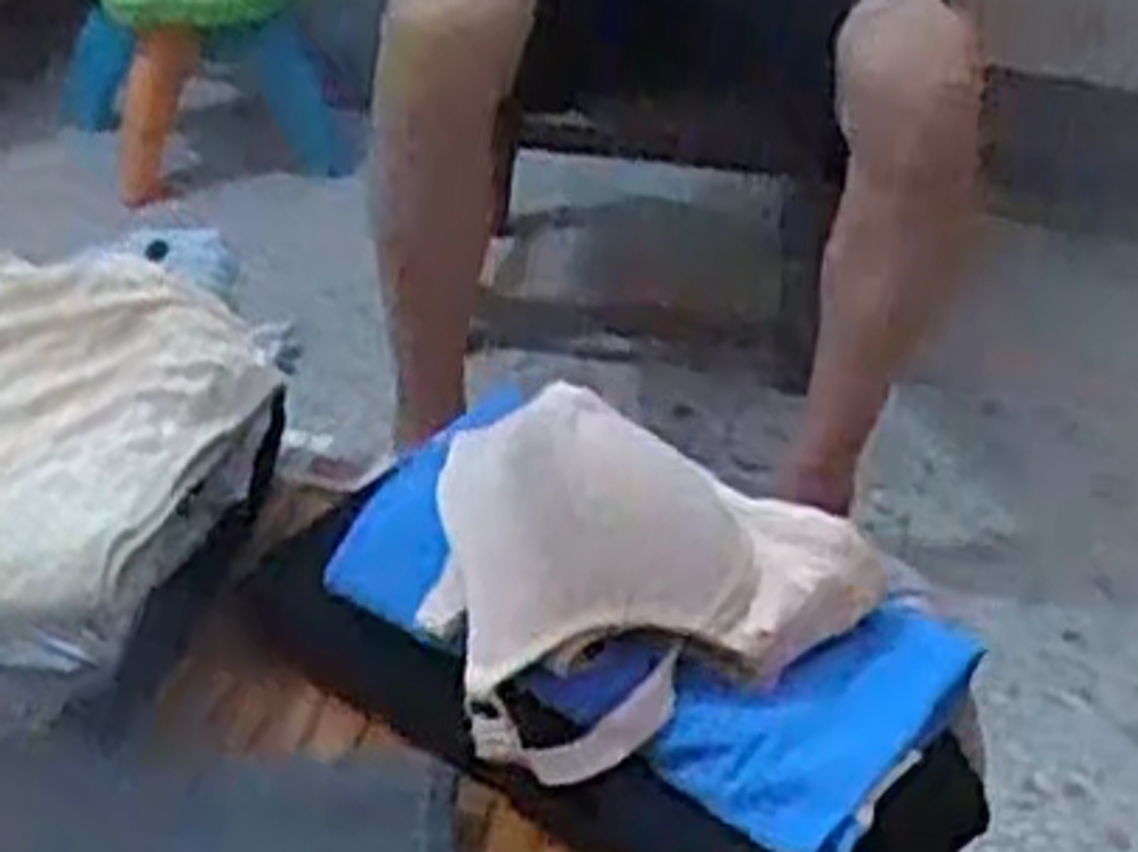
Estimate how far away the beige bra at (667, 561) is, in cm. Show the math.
Edge pixels: (474, 751), (863, 534)
Physical size ≈ 17.1 cm
Size in pixels = √((863 - 474)² + (751 - 534)²) = 445 px
Focal length ≈ 1850 px
Distance from the camera = focal length · physical size / size in pixels = 1850 · 17.1 / 445 = 71.1 cm
